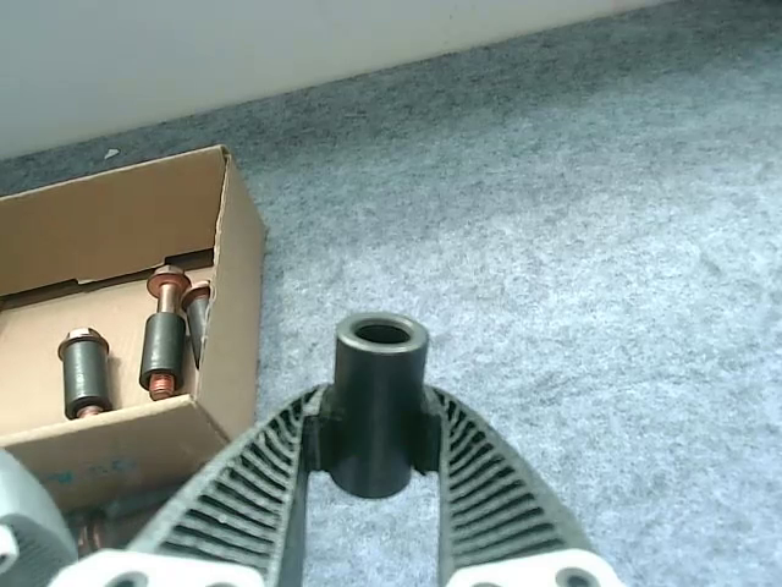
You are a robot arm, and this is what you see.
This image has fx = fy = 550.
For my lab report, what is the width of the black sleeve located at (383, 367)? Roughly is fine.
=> Looks like 2 centimeters.
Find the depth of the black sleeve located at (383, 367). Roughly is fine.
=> Depth: 10 centimeters.
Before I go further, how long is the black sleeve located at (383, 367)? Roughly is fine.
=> 4 centimeters.
